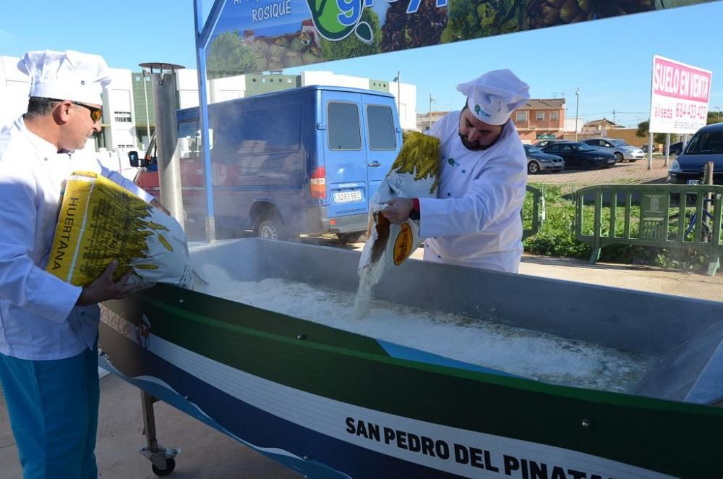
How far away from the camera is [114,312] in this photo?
2.36 metres

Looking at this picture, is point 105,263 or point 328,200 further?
point 328,200

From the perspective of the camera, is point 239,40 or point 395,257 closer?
point 395,257

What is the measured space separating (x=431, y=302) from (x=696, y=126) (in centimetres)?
1071

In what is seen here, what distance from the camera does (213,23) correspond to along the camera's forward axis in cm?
482

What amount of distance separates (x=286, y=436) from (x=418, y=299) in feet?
3.73

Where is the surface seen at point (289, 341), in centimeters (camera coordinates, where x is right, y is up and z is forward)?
(-21, -29, 151)

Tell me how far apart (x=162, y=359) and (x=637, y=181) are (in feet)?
54.6

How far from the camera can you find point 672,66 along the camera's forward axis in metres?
9.43

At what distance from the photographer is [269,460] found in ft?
8.92

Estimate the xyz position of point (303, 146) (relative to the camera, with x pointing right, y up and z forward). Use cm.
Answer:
(-73, 117, 663)

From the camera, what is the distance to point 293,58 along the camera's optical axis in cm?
458

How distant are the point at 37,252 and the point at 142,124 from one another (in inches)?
1376

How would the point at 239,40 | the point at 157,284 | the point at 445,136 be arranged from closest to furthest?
the point at 157,284
the point at 445,136
the point at 239,40

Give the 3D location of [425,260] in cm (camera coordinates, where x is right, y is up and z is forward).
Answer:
(31, -10, 256)

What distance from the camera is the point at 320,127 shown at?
6520 mm

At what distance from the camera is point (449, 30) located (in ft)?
11.3

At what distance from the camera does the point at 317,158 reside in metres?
6.55

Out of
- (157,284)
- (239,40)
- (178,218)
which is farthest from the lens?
(178,218)

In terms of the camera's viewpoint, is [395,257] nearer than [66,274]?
No

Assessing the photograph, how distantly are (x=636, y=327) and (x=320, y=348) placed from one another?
1257mm

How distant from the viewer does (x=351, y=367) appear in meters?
1.37

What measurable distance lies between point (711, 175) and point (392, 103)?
13.8 feet
